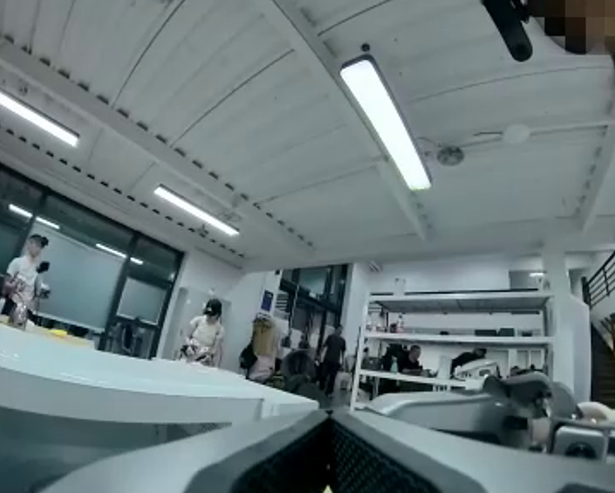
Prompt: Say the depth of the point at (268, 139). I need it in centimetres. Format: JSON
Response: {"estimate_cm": 237.7}

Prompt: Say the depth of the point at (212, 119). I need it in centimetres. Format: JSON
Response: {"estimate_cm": 223.9}

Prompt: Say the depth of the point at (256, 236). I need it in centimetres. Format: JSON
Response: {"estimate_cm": 402.7}

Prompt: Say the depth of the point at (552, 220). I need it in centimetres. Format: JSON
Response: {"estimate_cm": 235.8}

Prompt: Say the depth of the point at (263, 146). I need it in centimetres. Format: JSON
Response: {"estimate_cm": 247.2}

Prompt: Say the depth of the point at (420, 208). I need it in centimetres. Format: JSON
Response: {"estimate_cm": 280.5}

